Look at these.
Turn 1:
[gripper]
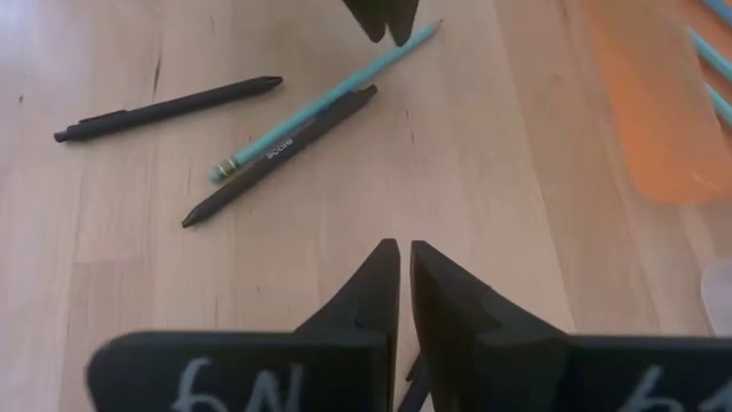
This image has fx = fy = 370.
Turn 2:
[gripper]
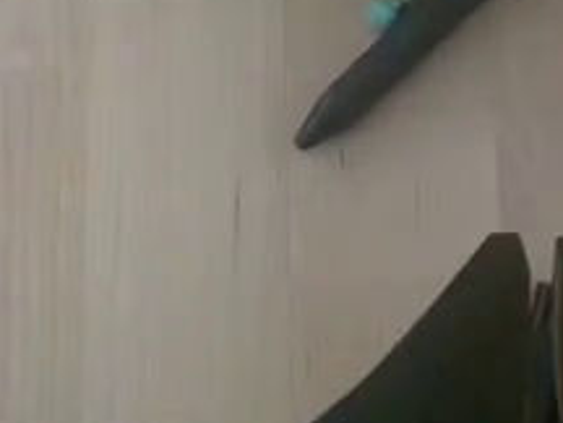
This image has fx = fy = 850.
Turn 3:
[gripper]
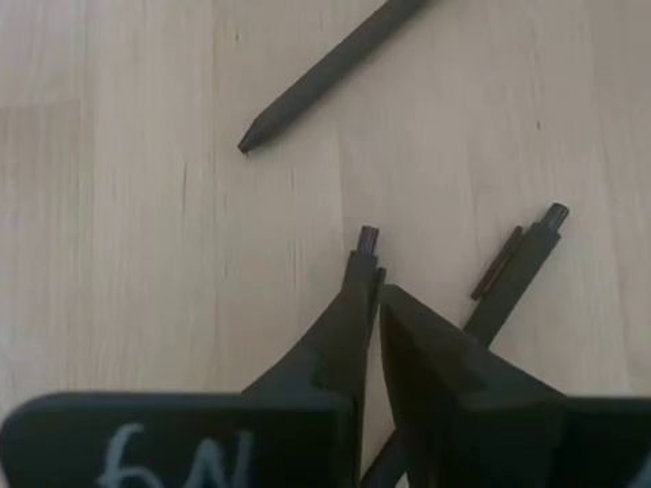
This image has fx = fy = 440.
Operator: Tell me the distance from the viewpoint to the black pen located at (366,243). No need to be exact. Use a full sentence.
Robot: Looking through the camera, the black pen located at (366,243) is about 16 centimeters away.
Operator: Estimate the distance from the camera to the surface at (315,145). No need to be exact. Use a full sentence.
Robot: The camera sees the surface at (315,145) at a depth of 16 centimeters.
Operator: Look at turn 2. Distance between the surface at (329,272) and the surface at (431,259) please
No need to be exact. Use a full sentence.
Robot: The surface at (329,272) and the surface at (431,259) are 2 centimeters apart.
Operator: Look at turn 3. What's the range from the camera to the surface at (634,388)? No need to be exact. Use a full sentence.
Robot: The camera is separated from the surface at (634,388) by 15 centimeters.
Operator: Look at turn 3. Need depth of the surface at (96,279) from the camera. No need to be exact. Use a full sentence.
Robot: The distance between the lens and the surface at (96,279) is 16 centimeters.
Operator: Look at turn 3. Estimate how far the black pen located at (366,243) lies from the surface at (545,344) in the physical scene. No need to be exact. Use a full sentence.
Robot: The direct distance between the surface at (545,344) and the black pen located at (366,243) works out to 7 centimeters.
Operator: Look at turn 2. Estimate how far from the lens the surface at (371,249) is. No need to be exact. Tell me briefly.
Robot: The camera depth at the surface at (371,249) is 19 centimeters.
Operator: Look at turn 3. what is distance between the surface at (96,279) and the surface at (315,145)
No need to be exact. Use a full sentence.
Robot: Going straight from the surface at (96,279) to the surface at (315,145) covers 10 centimeters.
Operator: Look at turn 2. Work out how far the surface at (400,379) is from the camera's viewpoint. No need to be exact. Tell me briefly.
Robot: The surface at (400,379) sits 7 centimeters from the camera.
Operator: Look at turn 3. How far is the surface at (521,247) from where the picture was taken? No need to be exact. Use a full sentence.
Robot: Relative to the camera, the surface at (521,247) sits at a depth of 15 centimeters.
